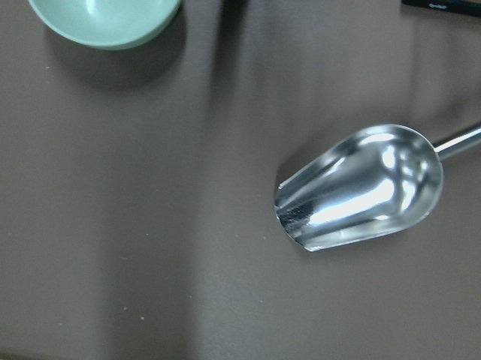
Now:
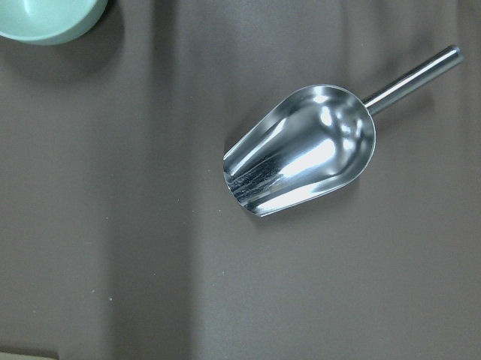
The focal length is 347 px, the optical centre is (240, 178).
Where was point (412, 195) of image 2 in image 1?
[461, 243]
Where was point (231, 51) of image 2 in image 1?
[295, 74]
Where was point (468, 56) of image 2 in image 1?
out of view
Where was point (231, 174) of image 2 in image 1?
[281, 206]
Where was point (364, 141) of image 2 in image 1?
[427, 186]
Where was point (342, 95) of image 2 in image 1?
[409, 136]
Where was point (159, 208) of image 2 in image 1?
[203, 229]
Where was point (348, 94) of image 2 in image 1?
[417, 136]
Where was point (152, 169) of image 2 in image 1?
[200, 188]
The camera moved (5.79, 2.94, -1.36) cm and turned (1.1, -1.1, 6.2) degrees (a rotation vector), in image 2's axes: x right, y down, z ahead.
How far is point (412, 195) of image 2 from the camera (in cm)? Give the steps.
Same point in image 1: (461, 243)
Lens distortion: small
Without the rotation = (461, 243) rotated by (-1.1, 1.1, -6.2) degrees = (477, 226)
Disparity in x = 477 − 412 = 65 px
Pixels from centre = 477 − 240 = 237 px
Depth = (focal length × move right − pixels from centre × move ahead) / disparity = (347 × 5.79 − 237 × (-1.36)) / 65 = (2009.13 − (-322.32)) / 65 = 2331.45 / 65 = 35.9 cm
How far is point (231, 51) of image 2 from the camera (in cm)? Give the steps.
Same point in image 1: (295, 74)
Lens distortion: small
Without the rotation = (295, 74) rotated by (-1.1, 1.1, -6.2) degrees = (290, 75)
Disparity in x = 290 − 231 = 59 px
Pixels from centre = 290 − 240 = 50 px
Depth = (focal length × move right − pixels from centre × move ahead) / disparity = (347 × 5.79 − 50 × (-1.36)) / 59 = (2009.13 − (-68)) / 59 = 2077.13 / 59 = 35.2 cm
